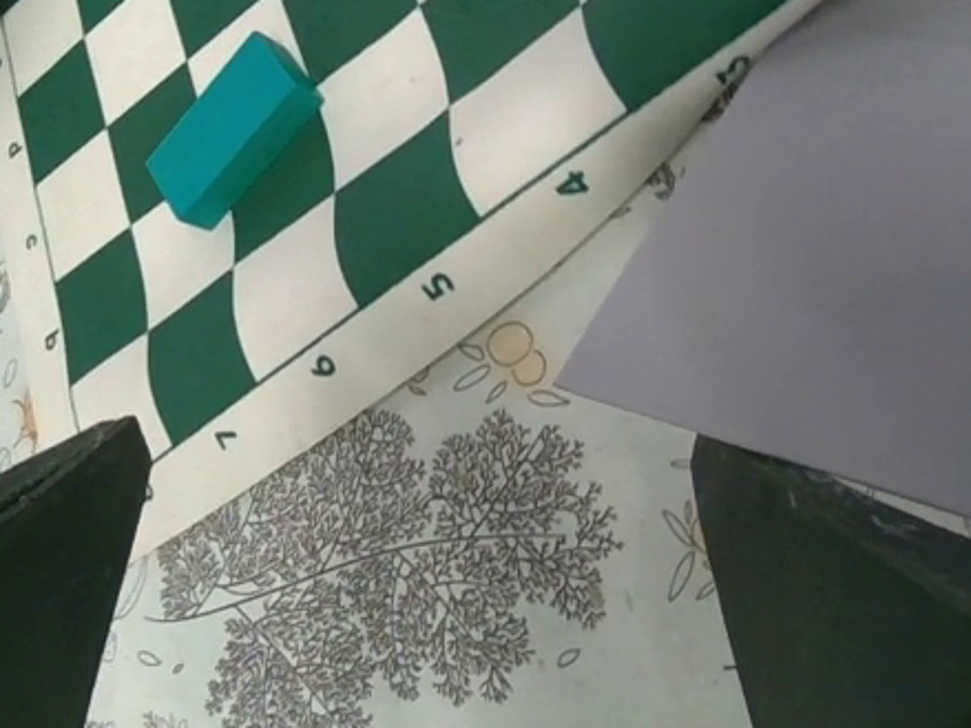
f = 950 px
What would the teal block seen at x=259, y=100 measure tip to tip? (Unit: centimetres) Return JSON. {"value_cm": 5.2}
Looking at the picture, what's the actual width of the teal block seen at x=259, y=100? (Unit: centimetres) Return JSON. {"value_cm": 2.7}
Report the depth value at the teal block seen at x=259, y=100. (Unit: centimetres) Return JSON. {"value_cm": 24.7}
